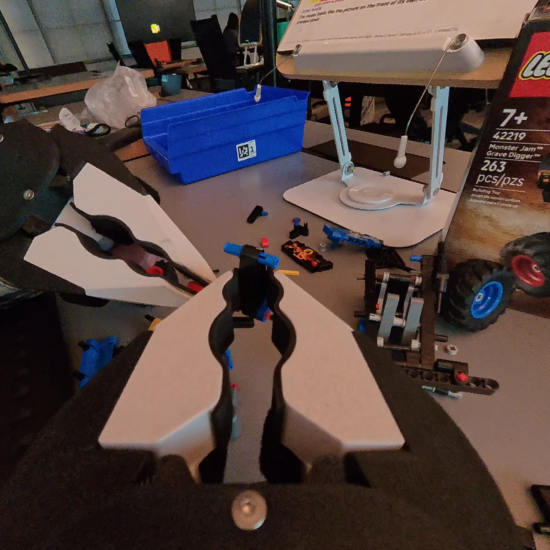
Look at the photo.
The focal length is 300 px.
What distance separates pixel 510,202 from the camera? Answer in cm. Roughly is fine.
I'd say 23 centimetres.
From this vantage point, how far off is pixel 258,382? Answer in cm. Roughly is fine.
It's about 23 centimetres away.
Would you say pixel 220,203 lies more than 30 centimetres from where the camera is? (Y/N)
Y
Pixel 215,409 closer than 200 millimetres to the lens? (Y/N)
Y
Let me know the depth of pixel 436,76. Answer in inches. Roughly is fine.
Estimated at 12 inches.
